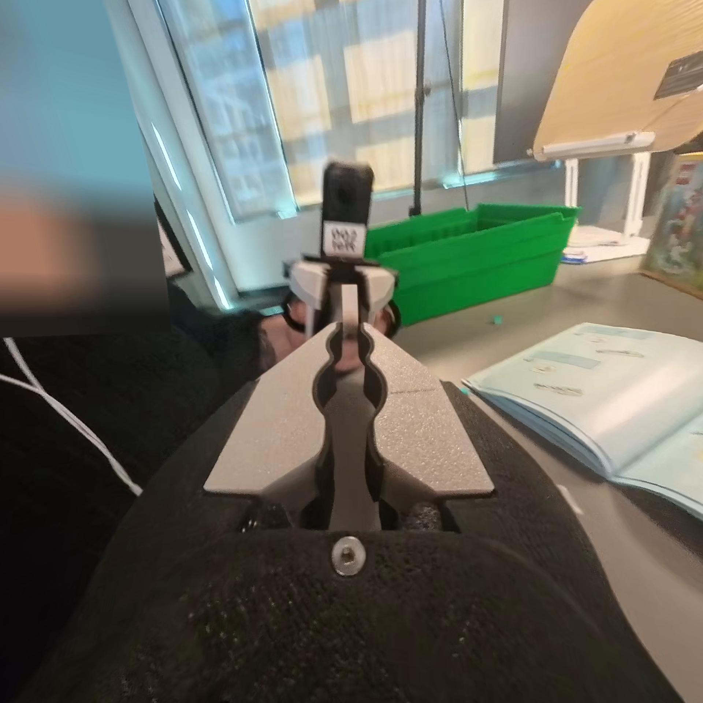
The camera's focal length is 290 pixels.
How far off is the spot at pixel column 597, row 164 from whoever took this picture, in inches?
88.7
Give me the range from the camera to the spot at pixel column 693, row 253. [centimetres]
34.1
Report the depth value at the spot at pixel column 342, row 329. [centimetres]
13.4
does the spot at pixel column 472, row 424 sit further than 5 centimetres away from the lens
yes
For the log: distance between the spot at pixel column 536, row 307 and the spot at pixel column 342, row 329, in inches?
13.9
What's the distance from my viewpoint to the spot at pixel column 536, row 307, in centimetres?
38.5
